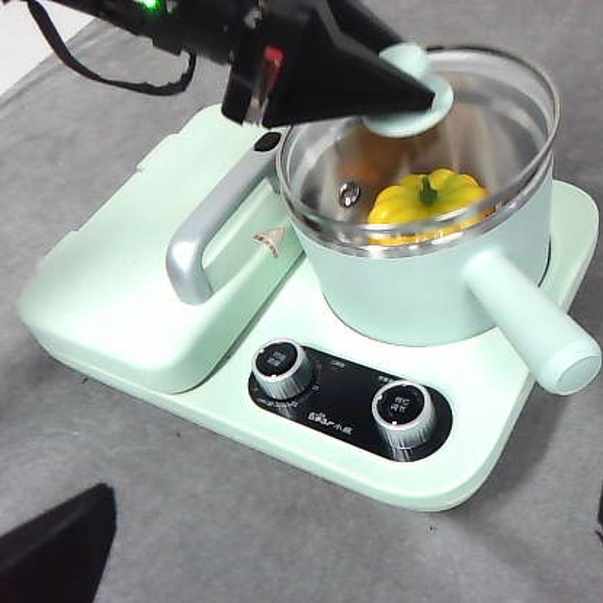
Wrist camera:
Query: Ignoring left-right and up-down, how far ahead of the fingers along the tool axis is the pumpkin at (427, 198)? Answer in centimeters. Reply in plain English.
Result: Along the tool axis, the pumpkin at (427, 198) sits beyond the tool tip by 29.2 centimeters.
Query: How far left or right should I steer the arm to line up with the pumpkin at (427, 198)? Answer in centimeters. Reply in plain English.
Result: Seen from the wrist camera, the pumpkin at (427, 198) is offset from the fingertips by 4.3 centimeters to the right.
